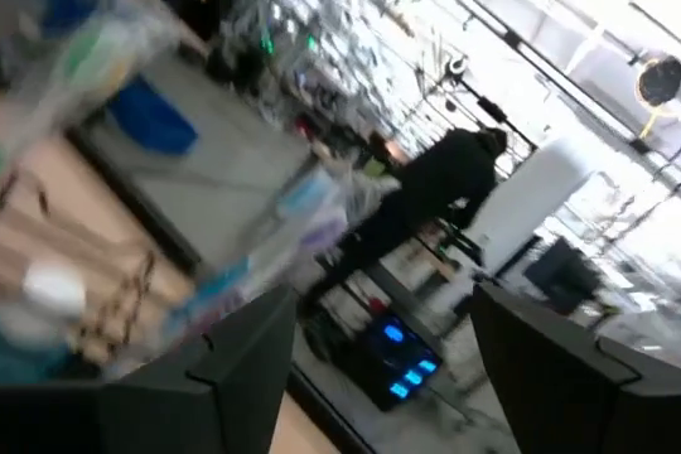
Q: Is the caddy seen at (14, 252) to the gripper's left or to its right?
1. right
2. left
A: 2
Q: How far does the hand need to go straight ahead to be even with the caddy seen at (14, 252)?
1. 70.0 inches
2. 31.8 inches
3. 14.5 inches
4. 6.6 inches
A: 4
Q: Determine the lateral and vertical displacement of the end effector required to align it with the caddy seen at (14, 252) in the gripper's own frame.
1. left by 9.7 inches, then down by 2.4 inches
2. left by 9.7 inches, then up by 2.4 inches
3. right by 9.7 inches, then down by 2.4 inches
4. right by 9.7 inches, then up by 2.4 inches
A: 1
